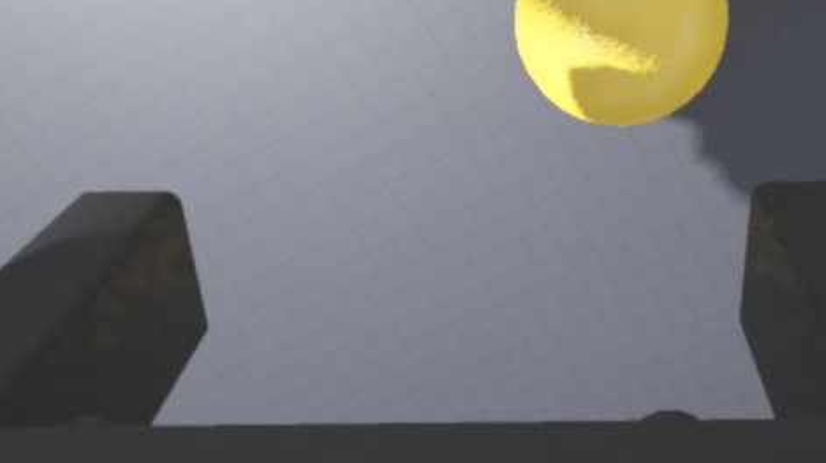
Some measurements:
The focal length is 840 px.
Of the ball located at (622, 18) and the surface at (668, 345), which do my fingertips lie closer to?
the ball located at (622, 18)

